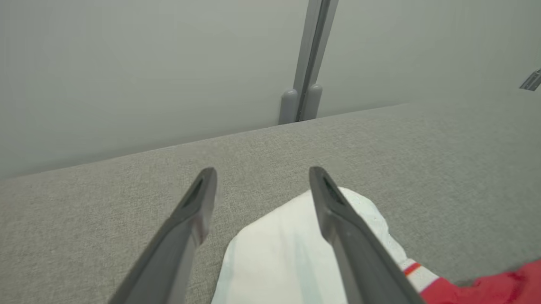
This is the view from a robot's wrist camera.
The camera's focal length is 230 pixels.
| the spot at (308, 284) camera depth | 15.4 centimeters |
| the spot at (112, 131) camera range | 47.8 centimeters |
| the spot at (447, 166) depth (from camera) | 25.9 centimeters |
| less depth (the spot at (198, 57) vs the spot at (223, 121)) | The spot at (198, 57) |
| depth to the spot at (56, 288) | 14.2 centimeters |
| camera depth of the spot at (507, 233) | 19.9 centimeters |
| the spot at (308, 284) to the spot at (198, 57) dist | 43.0 centimeters |
